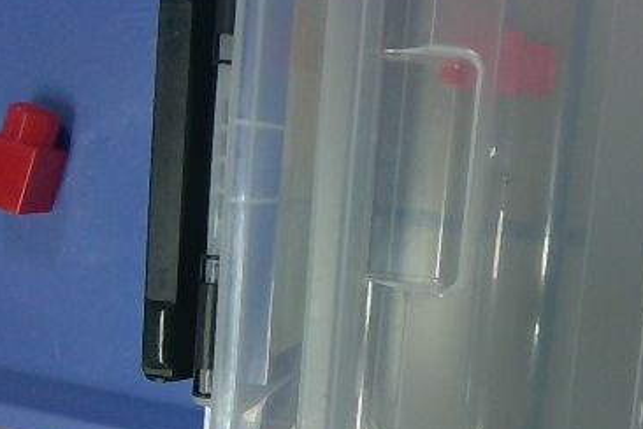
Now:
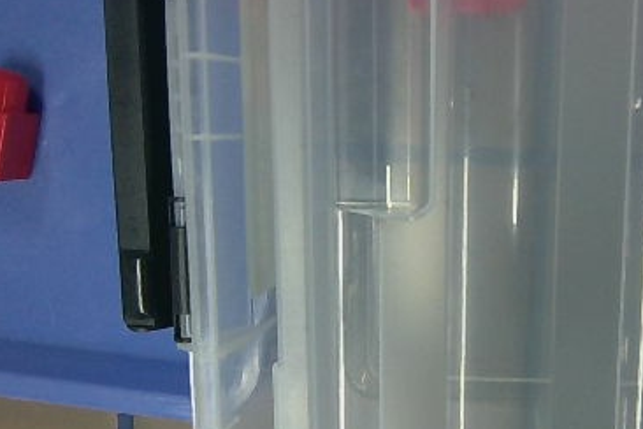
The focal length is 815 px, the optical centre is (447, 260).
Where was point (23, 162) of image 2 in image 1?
[46, 197]
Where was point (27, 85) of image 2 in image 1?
[58, 121]
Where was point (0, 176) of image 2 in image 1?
[22, 209]
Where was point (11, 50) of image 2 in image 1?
[46, 86]
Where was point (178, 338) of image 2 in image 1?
[196, 393]
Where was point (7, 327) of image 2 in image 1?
[10, 358]
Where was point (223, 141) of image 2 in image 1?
[262, 205]
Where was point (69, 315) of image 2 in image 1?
[73, 350]
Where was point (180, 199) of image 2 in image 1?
[213, 257]
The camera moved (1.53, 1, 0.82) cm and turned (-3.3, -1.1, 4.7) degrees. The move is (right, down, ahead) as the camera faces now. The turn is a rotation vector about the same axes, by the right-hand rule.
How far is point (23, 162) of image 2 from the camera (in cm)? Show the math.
In image 1: (46, 197)
Lens distortion: small
Corrected for the turn = (46, 197) rotated by (3.3, 1.1, -4.7) degrees = (58, 183)
Parallax in x = 58 − 23 = 35 px
Pixels from centre = 58 − 447 = -389 px
Depth = (focal length × move right − pixels from centre × move ahead) / parallax = (815 × 1.53 − (-389) × 0.82) / 35 = (1246.95 − (-318.98)) / 35 = 1565.93 / 35 = 44.7 cm
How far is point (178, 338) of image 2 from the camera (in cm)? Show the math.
In image 1: (196, 393)
Lens distortion: small
Corrected for the turn = (196, 393) rotated by (3.3, 1.1, -4.7) degrees = (225, 364)
Parallax in x = 225 − 178 = 47 px
Pixels from centre = 225 − 447 = -222 px
Depth = (focal length × move right − pixels from centre × move ahead) / parallax = (815 × 1.53 − (-222) × 0.82) / 47 = (1246.95 − (-182.04)) / 47 = 1428.99 / 47 = 30.4 cm
